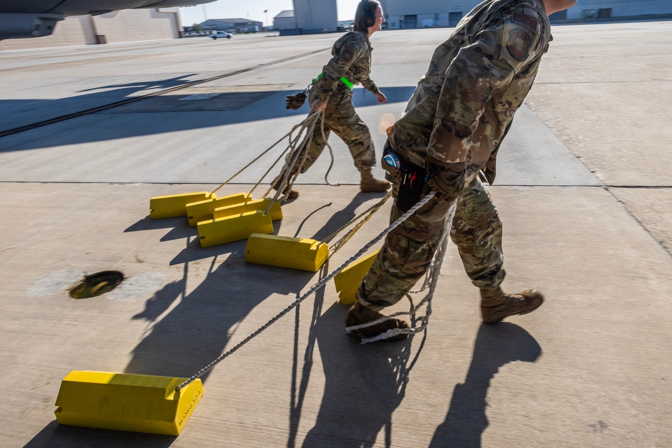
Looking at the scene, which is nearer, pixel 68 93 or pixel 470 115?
pixel 470 115

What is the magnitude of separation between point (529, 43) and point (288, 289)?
7.04ft

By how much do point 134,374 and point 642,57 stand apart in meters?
15.5

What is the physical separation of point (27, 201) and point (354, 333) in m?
4.18

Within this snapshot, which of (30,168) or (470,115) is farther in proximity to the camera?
(30,168)

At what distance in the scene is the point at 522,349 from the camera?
8.34 feet

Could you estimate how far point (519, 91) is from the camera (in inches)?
84.7

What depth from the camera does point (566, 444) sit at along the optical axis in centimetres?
197

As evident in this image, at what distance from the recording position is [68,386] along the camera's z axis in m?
2.24

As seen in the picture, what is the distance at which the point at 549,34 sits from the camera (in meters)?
2.03

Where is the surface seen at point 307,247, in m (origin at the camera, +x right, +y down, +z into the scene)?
(-0.20, 0.16, 3.38)

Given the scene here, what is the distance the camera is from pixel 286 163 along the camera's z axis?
4156 millimetres

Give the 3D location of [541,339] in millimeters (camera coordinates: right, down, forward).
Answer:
(1161, 648, 2596)

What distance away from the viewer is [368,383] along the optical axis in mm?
2405

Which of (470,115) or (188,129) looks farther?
(188,129)

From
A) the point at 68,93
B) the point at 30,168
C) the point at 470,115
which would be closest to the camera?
the point at 470,115

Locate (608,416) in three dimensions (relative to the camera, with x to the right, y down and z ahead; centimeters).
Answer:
(123, 87, 208)

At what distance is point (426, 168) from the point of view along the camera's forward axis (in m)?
2.10

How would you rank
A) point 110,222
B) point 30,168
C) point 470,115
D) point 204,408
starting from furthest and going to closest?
1. point 30,168
2. point 110,222
3. point 204,408
4. point 470,115

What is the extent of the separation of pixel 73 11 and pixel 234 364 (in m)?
11.4

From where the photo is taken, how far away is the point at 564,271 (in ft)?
10.4

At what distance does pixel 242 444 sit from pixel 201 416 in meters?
0.28

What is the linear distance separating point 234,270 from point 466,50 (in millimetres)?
2356
